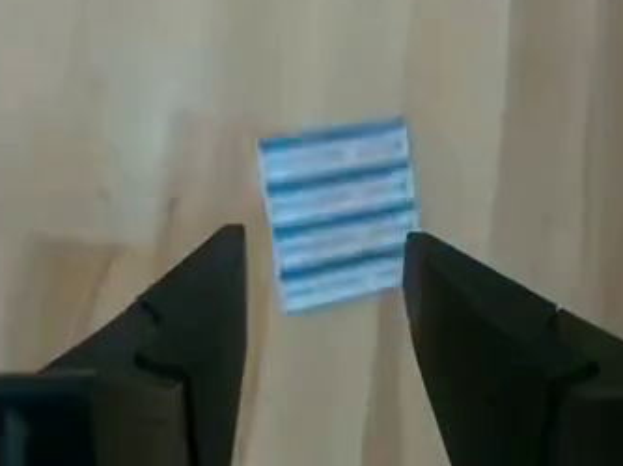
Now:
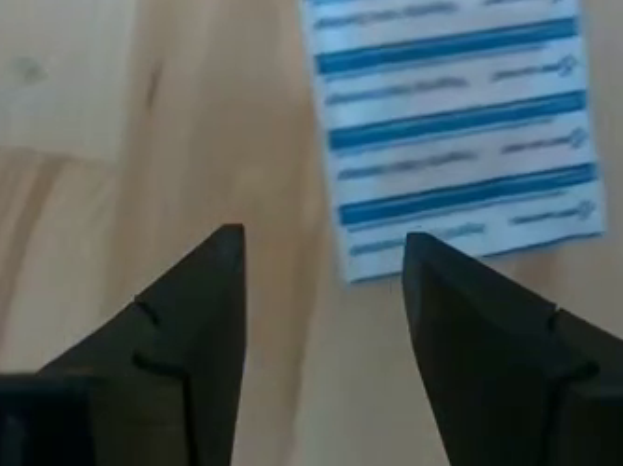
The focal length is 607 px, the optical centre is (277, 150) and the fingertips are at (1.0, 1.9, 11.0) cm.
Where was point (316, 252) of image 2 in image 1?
[267, 296]
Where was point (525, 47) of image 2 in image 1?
[381, 174]
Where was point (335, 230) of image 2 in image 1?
[277, 283]
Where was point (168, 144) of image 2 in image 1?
[182, 237]
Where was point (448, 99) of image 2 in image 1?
[340, 205]
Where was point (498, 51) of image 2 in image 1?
[367, 177]
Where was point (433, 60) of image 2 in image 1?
[332, 183]
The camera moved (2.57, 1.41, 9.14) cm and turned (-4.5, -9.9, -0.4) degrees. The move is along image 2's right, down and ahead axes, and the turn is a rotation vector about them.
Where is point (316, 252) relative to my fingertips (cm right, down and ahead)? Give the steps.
In image 1: (267, 296)
Lens distortion: small
With the camera's turn undone = (267, 296) rotated by (4.5, 9.9, 0.4) degrees = (371, 248)
Shift in x = 371 - 316 = 55 px
Pixels from centre = 371 - 277 = 94 px
Depth = (focal length × move right - pixels from centre × move ahead) / shift = (607 × 2.57 - 94 × 9.14) / 55 = (1559.99 - 859.16) / 55 = 700.83 / 55 = 12.7 cm
Right of the camera = (x - centre x) × depth / focal length = (316 - 277) × 12.7 / 607 = 0.8 cm
Down from the camera = (y - centre y) × depth / focal length = (252 - 150) × 12.7 / 607 = 2.1 cm
Offset = (right, down, depth) - fingertips = (0.8, 2.1, 12.7) - (1.0, 1.9, 11.0) = (-0.2, 0.2, 1.7) cm
Between the fingers? no
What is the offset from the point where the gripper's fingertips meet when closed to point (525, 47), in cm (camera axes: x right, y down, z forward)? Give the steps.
In image 1: (381, 174)
Lens distortion: small
With the camera's turn undone = (381, 174) rotated by (4.5, 9.9, 0.4) degrees = (493, 127)
Shift in y = 127 - 47 = 80 px
Pixels from centre = 127 - 150 = -23 px
Depth = (focal length × move down - pixels from centre × move ahead) / shift = (607 × 1.41 - (-23) × 9.14) / 80 = (855.87 - (-210.22)) / 80 = 1066.09 / 80 = 13.3 cm
Right of the camera = (x - centre x) × depth / focal length = (525 - 277) × 13.3 / 607 = 5.4 cm
Down from the camera = (y - centre y) × depth / focal length = (47 - 150) × 13.3 / 607 = -2.3 cm
Offset = (right, down, depth) - fingertips = (5.4, -2.3, 13.3) - (1.0, 1.9, 11.0) = (4.4, -4.2, 2.3) cm
Between the fingers? no
